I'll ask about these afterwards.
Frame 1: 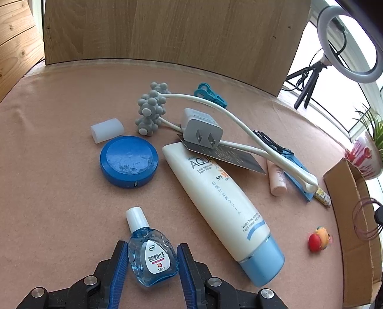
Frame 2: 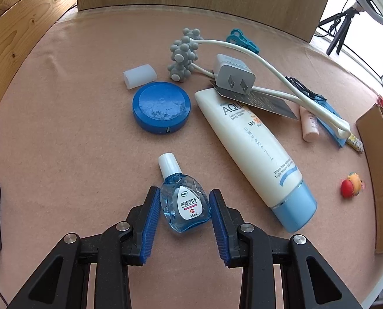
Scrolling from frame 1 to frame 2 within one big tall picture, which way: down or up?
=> down
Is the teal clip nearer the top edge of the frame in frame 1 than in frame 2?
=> no
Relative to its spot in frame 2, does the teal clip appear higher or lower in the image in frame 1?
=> lower
